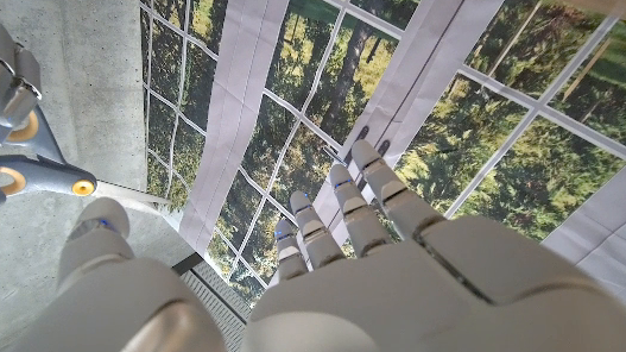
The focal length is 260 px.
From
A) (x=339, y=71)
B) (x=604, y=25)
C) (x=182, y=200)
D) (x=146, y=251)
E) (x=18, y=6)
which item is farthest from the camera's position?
(x=146, y=251)

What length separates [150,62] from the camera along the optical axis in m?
0.785

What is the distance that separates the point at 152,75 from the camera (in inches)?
31.42

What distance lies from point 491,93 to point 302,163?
0.344m

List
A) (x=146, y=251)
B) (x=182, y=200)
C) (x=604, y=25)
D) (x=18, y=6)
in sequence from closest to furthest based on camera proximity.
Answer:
(x=604, y=25), (x=18, y=6), (x=182, y=200), (x=146, y=251)

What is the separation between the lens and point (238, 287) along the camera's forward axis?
2.412 feet

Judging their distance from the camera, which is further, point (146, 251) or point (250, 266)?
point (146, 251)

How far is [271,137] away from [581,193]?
533 millimetres

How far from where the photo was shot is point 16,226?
2.494 feet

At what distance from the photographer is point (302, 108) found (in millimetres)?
569

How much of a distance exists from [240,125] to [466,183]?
507mm

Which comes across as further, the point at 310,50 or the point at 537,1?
the point at 310,50

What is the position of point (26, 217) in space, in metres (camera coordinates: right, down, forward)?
(-0.900, 0.119, 0.775)

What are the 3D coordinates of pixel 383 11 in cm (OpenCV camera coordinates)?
(11.4, -24.8, 45.9)

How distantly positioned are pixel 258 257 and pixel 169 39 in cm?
59.4

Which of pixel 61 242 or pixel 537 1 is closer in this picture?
pixel 537 1

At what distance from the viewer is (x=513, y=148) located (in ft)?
1.324

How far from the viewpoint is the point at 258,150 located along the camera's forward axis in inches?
25.50

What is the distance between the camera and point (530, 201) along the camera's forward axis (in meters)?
0.404

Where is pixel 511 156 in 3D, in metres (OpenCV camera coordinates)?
(0.289, -0.025, 0.406)

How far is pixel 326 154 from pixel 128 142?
2.695ft

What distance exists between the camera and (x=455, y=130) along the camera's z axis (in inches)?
17.06

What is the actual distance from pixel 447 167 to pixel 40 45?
38.07 inches
